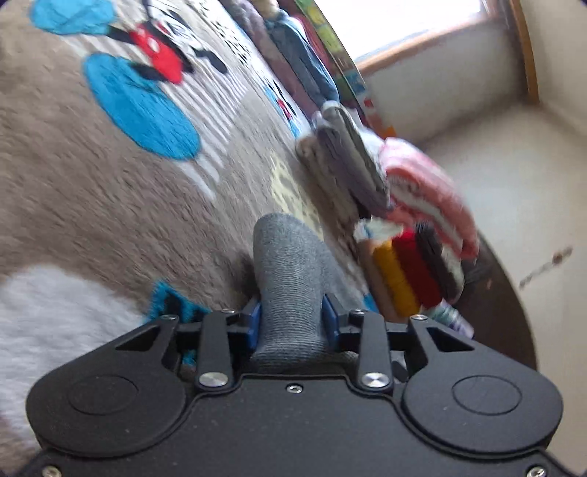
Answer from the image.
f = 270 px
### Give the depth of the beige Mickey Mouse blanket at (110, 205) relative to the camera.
Around 11.2cm

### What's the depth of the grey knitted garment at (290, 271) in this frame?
Around 14.8cm

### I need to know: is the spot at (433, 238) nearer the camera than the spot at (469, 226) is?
Yes

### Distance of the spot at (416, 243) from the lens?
Around 58.7cm

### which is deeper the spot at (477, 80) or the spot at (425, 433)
The spot at (477, 80)

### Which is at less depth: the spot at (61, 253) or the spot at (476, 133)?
The spot at (61, 253)

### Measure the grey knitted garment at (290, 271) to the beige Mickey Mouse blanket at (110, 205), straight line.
Around 10.1cm

